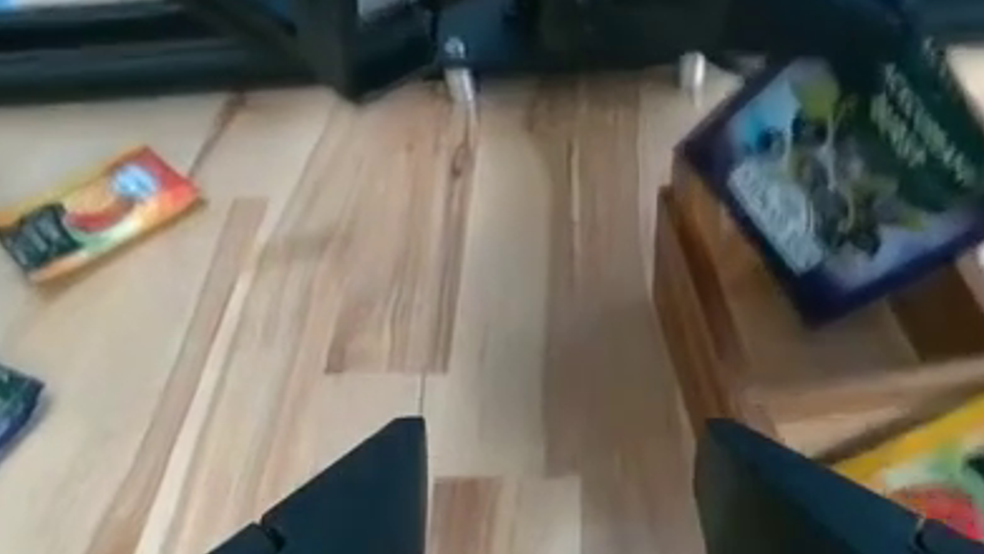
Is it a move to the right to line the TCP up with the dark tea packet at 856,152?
Yes.
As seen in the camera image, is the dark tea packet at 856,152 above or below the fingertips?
Above.
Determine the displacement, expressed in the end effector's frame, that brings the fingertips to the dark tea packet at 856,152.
7.3 centimeters right, 2.4 centimeters up, 9.5 centimeters forward.
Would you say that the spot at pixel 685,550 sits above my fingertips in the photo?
No.
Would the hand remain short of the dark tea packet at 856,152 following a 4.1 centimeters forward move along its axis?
Yes.
